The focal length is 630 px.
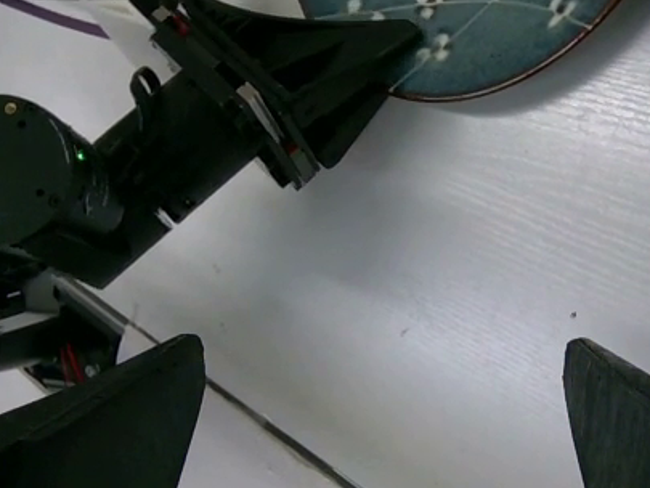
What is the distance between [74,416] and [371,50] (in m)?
0.250

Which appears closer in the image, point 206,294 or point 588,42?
point 588,42

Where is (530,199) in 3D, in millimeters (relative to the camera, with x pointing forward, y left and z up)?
(298, -100, 22)

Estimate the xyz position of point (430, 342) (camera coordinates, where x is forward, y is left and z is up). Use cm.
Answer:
(34.4, -5.9, -5.5)

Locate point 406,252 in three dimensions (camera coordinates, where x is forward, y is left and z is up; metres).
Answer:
(0.351, -0.046, -0.005)

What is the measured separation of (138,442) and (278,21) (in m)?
0.247

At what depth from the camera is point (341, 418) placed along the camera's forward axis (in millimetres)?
394

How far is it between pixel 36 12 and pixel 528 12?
19.04 inches

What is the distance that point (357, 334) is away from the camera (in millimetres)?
380

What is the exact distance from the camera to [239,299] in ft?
1.473

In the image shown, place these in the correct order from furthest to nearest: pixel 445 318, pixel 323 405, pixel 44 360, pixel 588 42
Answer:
pixel 44 360 > pixel 323 405 > pixel 445 318 > pixel 588 42

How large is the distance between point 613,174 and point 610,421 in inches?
7.53

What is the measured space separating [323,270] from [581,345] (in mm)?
270

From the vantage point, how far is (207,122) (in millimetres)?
300

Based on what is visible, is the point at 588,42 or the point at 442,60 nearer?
the point at 588,42

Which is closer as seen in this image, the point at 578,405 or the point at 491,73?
the point at 578,405

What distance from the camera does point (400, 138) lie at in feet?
1.140

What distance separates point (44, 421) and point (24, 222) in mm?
162

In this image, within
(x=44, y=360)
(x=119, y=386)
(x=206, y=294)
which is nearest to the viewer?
(x=119, y=386)

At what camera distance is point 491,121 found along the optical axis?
1.013ft

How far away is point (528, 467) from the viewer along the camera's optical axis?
1.015 feet

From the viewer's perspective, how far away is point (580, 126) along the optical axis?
0.915 ft

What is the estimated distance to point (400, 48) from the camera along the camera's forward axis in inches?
12.27
